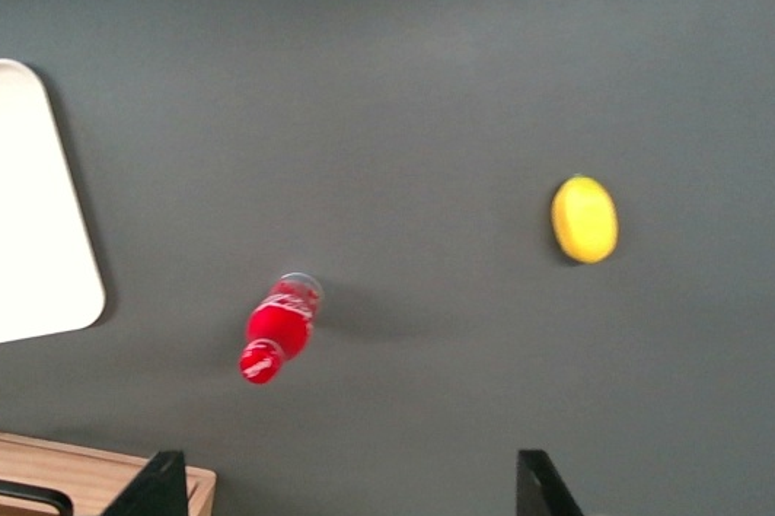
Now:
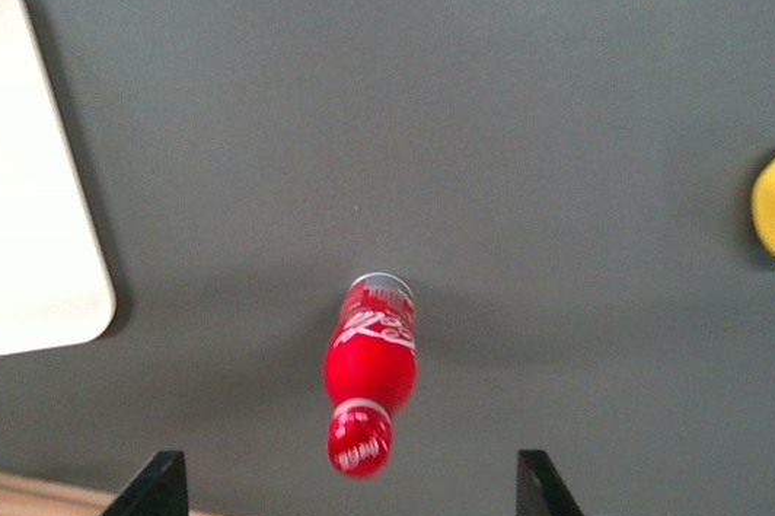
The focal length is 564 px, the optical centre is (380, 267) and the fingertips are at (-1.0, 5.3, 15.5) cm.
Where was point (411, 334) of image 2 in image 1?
[309, 309]
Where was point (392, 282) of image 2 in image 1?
[304, 278]
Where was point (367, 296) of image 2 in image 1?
[283, 286]
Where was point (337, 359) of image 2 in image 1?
[254, 322]
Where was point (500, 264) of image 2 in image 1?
[381, 265]
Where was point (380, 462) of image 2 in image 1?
[274, 374]
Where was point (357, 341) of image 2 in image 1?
[267, 310]
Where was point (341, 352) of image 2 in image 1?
[257, 317]
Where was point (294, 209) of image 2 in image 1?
[235, 228]
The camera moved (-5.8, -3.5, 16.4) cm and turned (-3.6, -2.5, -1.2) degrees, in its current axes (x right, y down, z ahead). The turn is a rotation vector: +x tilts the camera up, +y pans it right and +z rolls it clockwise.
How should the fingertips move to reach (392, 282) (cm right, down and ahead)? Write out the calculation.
Match in image 1: (304, 278)
Lens distortion: small
Corrected for the turn = (304, 278) rotated by (3.6, 2.5, 1.2) degrees = (329, 241)
Parallax in x = 329 - 392 = -63 px
Pixels from centre = 329 - 380 = -51 px
Depth = (focal length × move right - pixels from centre × move ahead) / parallax = (564 × (-5.8) - (-51) × 16.4) / (-63) = (-3271.2 - (-836.4)) / (-63) = -2434.8 / (-63) = 38.6 cm
Right of the camera = (x - centre x) × depth / focal length = (392 - 380) × 38.6 / 564 = 0.8 cm
Down from the camera = (y - centre y) × depth / focal length = (282 - 267) × 38.6 / 564 = 1.0 cm
Offset = (right, down, depth) - fingertips = (0.8, 1.0, 38.6) - (-1.0, 5.3, 15.5) = (1.8, -4.3, 23.1) cm
Between the fingers? no
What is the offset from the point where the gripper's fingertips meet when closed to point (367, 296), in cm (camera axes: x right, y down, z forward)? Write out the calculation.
Match in image 1: (283, 286)
Lens distortion: small
Corrected for the turn = (283, 286) rotated by (3.6, 2.5, 1.2) degrees = (308, 249)
Parallax in x = 308 - 367 = -59 px
Pixels from centre = 308 - 380 = -72 px
Depth = (focal length × move right - pixels from centre × move ahead) / parallax = (564 × (-5.8) - (-72) × 16.4) / (-59) = (-3271.2 - (-1180.8)) / (-59) = -2090.4 / (-59) = 35.4 cm
Right of the camera = (x - centre x) × depth / focal length = (367 - 380) × 35.4 / 564 = -0.8 cm
Down from the camera = (y - centre y) × depth / focal length = (296 - 267) × 35.4 / 564 = 1.8 cm
Offset = (right, down, depth) - fingertips = (-0.8, 1.8, 35.4) - (-1.0, 5.3, 15.5) = (0.2, -3.5, 19.9) cm
Between the fingers? no
